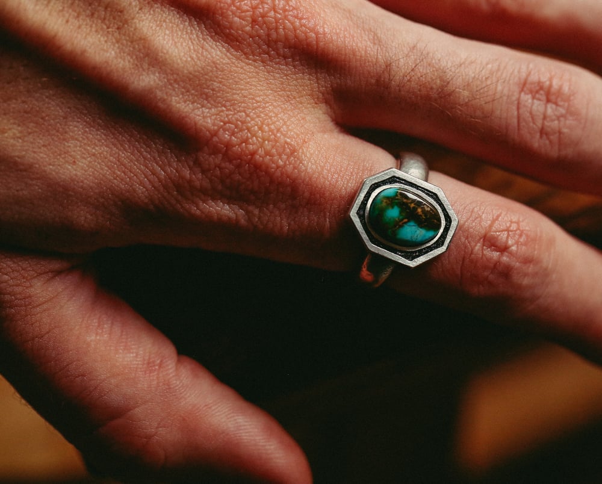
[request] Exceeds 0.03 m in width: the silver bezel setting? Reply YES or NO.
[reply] NO
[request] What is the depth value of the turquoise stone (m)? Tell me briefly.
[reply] Looks like 0.104 m.
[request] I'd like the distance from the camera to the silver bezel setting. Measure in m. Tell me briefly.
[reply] Estimated at 0.106 m.
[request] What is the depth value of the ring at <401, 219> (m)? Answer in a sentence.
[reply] I'd estimate 0.104 m.
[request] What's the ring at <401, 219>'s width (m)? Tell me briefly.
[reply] Just about 0.022 m.
